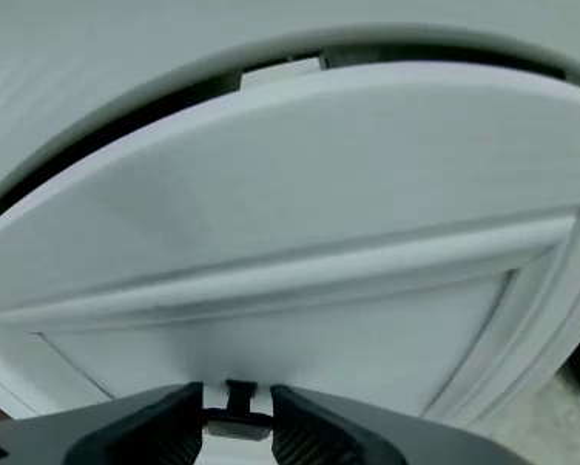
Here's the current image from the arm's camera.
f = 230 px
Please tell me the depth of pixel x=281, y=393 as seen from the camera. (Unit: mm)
94 millimetres

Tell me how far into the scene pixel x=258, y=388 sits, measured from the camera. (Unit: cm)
10.1 centimetres

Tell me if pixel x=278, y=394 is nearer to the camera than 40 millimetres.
no

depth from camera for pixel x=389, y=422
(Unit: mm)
63 millimetres

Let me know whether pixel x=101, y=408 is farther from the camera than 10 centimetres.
no

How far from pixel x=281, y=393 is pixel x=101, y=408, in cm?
7.7 centimetres

